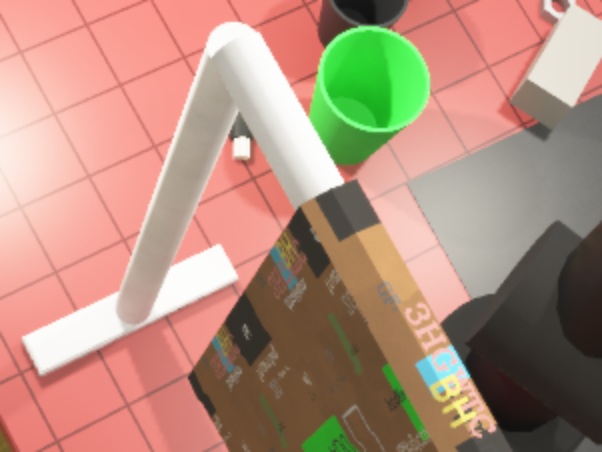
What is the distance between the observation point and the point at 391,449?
0.807 m

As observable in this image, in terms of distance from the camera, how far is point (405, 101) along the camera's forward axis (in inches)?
50.18

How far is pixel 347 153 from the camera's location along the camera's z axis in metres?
1.281

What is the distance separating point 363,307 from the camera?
767mm
